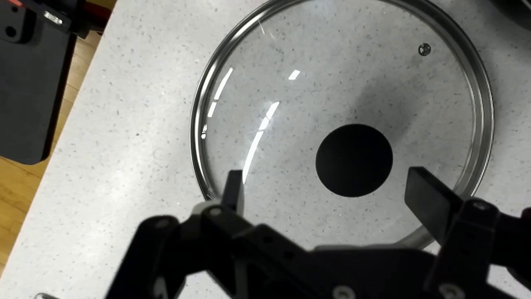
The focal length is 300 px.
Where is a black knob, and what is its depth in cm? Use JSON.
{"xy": [354, 160], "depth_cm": 22.8}
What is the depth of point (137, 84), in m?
0.282
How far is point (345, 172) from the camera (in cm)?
23.1
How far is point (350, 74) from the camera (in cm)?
27.7
